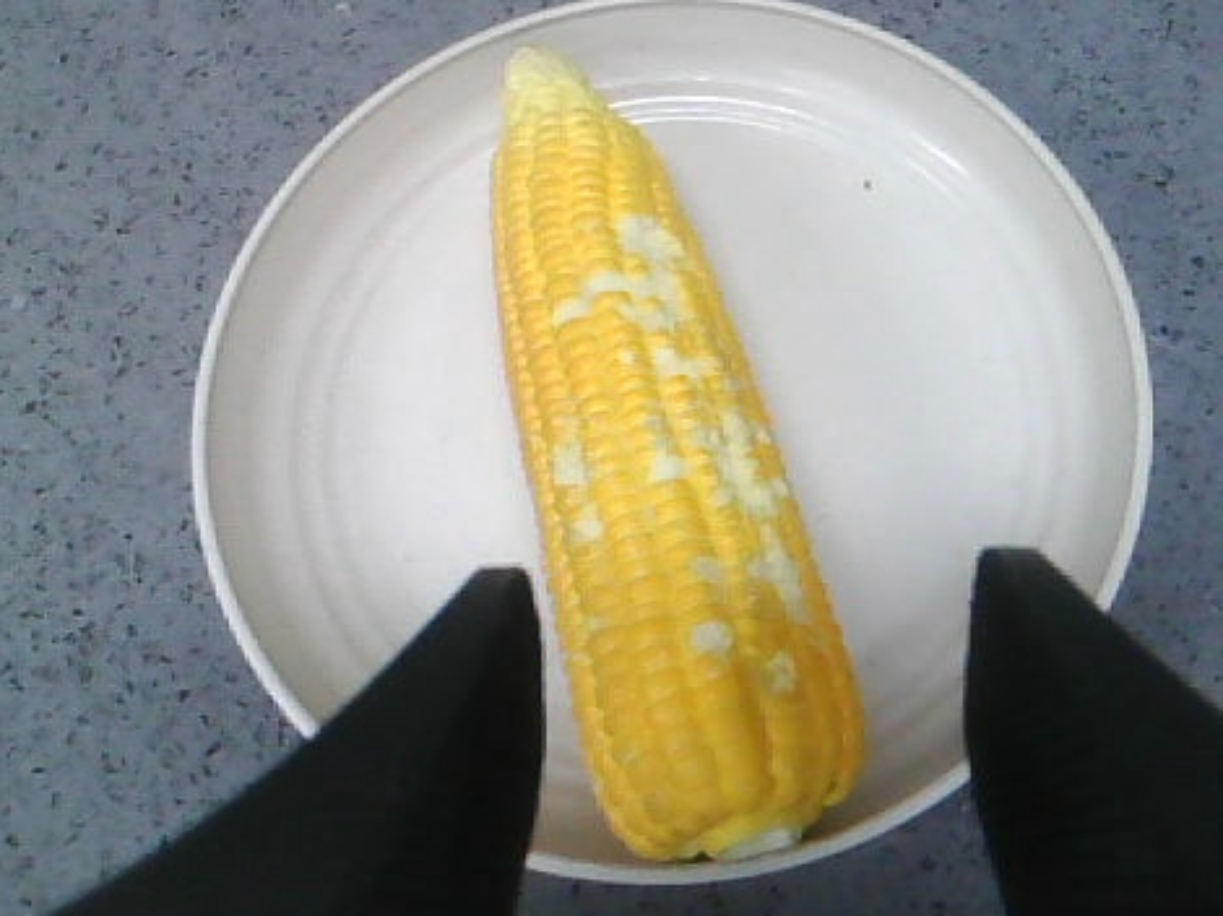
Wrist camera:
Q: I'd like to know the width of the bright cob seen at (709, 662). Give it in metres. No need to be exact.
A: 0.04
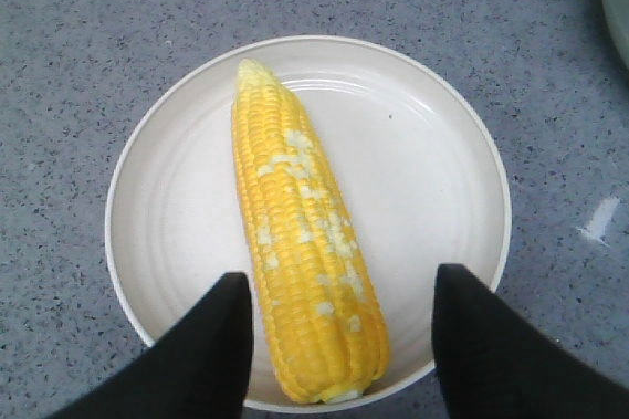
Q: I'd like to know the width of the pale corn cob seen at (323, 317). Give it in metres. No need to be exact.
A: 0.04
